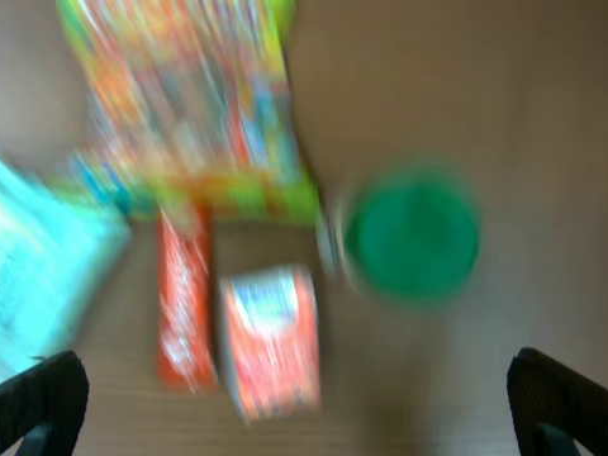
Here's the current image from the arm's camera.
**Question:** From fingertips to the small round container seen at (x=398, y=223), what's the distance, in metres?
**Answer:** 0.111 m

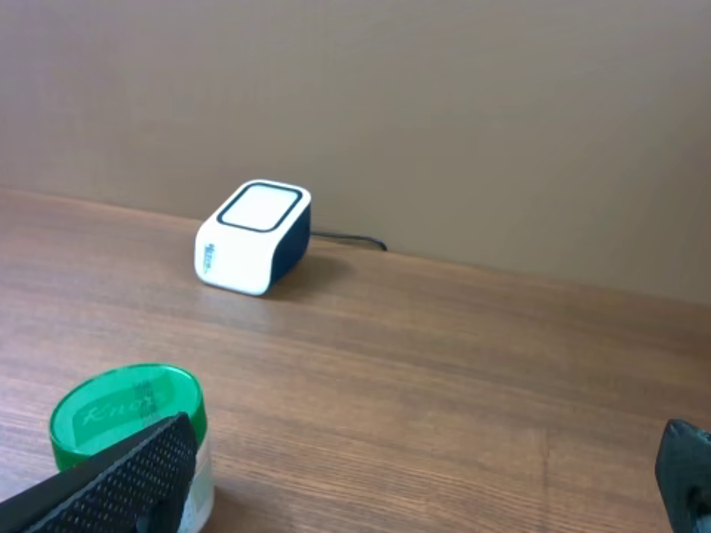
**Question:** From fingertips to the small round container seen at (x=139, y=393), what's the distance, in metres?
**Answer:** 0.203 m

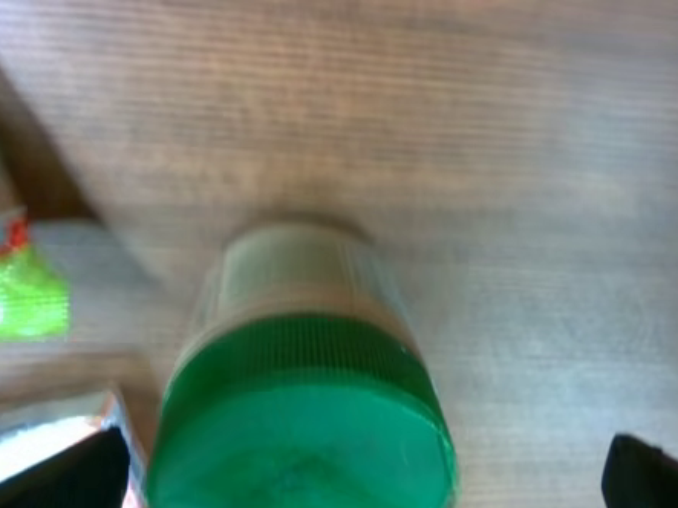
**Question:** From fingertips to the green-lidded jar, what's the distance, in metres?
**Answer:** 0.014 m

